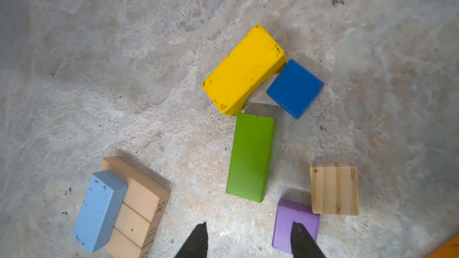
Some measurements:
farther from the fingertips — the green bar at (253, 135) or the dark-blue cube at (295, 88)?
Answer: The dark-blue cube.
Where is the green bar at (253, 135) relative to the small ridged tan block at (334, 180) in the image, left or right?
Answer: Left.
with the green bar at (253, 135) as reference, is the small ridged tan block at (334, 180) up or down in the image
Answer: Down.
